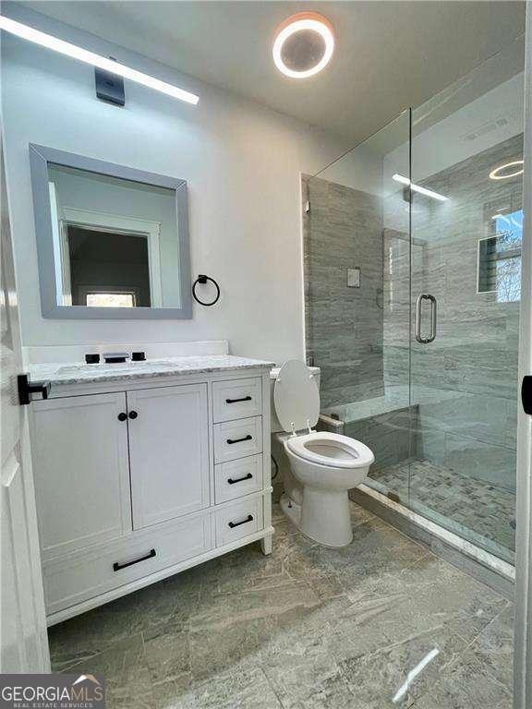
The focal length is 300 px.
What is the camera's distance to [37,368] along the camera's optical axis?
1298 mm

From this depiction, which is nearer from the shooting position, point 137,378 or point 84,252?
point 137,378

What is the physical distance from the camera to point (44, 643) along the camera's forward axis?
75 cm

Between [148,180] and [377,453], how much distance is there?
2217mm

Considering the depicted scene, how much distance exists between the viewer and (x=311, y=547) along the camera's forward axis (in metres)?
1.54

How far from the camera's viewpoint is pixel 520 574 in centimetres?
55

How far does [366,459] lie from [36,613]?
129cm

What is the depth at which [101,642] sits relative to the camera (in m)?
1.09

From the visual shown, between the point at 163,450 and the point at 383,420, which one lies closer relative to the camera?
the point at 163,450

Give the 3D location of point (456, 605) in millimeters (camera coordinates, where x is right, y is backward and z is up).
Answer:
(766, -1194, -1007)

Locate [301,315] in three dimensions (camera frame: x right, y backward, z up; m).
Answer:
(0.26, -2.21, 0.29)

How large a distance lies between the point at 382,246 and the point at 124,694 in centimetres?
279

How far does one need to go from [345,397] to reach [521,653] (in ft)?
6.04

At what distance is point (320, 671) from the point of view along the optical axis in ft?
3.20

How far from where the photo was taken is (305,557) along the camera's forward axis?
58.2 inches

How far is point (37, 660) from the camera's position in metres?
0.66

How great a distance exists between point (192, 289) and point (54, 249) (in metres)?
0.67

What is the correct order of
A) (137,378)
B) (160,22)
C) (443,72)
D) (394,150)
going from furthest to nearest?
(394,150), (443,72), (160,22), (137,378)

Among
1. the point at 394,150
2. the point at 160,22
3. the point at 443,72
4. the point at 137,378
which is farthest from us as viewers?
the point at 394,150

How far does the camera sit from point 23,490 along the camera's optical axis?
653 mm

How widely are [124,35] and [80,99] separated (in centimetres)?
39

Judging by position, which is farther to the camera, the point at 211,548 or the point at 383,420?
the point at 383,420

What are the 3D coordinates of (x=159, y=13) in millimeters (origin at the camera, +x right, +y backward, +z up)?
(-488, -1360, 1561)
